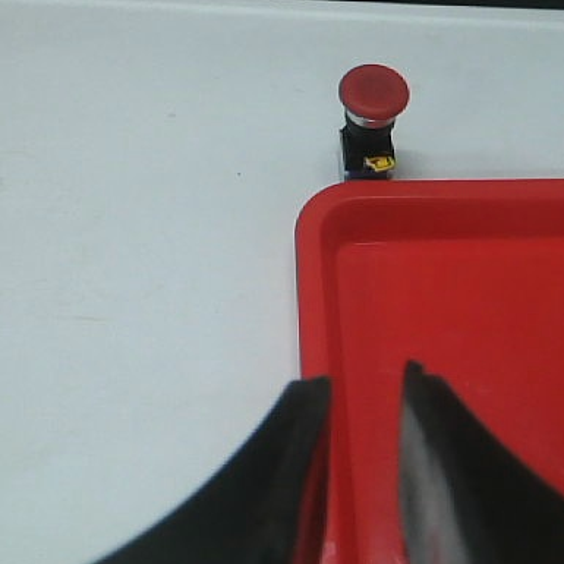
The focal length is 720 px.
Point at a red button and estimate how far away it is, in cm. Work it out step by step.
Position in the image: (374, 91)
Endpoints: (339, 93), (407, 93)
Span in pixels = 407 - 339 = 68 px
Physical span ≈ 3.7 cm
Distance = focal length × physical span / span in pixels = 720 × 3.7 / 68 = 39.2 cm
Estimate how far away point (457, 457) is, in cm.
8.8
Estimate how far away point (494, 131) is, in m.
0.484
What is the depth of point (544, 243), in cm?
43.5
